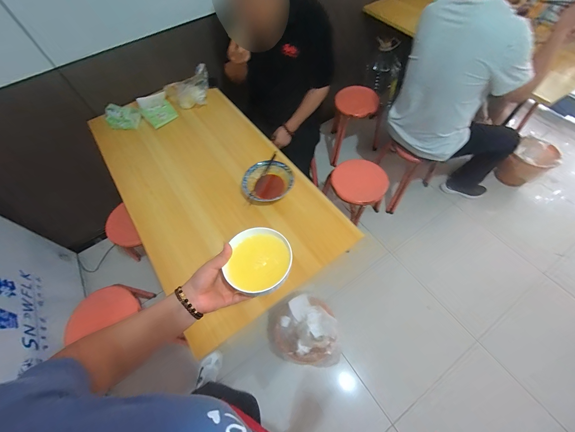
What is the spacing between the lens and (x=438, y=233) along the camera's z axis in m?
1.533

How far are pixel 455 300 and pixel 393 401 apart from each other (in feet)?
2.027

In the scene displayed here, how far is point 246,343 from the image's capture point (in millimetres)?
1291

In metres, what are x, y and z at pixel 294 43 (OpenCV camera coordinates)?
(0.031, -0.758, 1.113)

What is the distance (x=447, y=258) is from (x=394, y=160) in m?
0.752

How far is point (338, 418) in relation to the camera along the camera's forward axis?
3.956 feet

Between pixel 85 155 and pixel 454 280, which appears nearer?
pixel 85 155

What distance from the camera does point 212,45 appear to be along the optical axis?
4.116ft

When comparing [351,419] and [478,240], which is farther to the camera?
[478,240]

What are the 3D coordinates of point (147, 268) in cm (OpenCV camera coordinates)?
(-91.3, 34.2, 165.2)

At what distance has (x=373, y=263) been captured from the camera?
1512 mm

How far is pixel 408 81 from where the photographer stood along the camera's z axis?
1148mm

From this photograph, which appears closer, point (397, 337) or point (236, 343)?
point (236, 343)

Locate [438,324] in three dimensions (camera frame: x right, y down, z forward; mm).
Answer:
(813, 582, 1363)

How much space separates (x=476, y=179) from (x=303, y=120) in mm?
1115

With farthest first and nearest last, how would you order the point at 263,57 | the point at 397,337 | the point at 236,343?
the point at 397,337
the point at 236,343
the point at 263,57

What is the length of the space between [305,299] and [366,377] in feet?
1.960

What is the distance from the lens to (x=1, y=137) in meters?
1.079

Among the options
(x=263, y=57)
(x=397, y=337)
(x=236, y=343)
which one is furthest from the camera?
(x=397, y=337)

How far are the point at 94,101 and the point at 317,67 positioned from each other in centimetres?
106.2

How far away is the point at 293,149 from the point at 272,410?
135.5 cm

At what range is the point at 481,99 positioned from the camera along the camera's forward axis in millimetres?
1102

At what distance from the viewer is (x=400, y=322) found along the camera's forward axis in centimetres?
142.8
